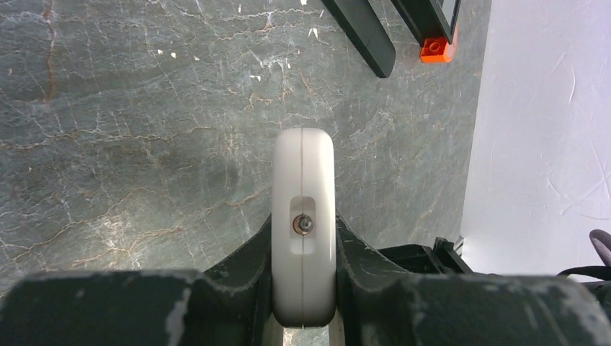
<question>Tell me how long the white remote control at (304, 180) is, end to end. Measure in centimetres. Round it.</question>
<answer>5</answer>
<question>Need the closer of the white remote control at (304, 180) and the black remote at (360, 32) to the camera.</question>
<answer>white remote control</answer>
